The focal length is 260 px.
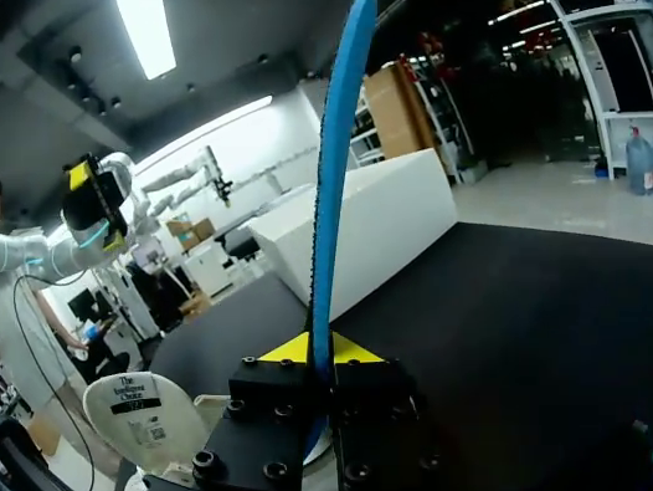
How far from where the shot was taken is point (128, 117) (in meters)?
3.144

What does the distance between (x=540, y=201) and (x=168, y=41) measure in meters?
3.368

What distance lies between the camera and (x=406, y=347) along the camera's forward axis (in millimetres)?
251

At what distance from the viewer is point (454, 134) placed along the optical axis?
2862 millimetres

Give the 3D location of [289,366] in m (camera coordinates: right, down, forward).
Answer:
(-0.013, 0.042, 0.084)

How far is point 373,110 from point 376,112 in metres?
0.082

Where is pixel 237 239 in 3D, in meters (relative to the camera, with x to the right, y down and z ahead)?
(-0.603, -0.042, 1.719)

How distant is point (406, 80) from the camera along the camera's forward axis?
2680mm

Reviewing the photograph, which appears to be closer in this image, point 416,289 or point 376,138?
point 416,289

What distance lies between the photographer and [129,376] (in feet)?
0.367

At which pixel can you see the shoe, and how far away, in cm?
(148,420), 11.1 cm

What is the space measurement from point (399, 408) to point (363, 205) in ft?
0.988

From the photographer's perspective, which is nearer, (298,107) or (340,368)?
(340,368)

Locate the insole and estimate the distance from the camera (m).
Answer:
[332, 172], 0.075 m

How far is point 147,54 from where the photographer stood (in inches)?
51.17

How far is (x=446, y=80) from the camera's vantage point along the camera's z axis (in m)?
2.617

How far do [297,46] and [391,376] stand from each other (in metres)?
5.610

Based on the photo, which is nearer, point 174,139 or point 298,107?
point 174,139

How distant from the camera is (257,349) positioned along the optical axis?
1.224 feet
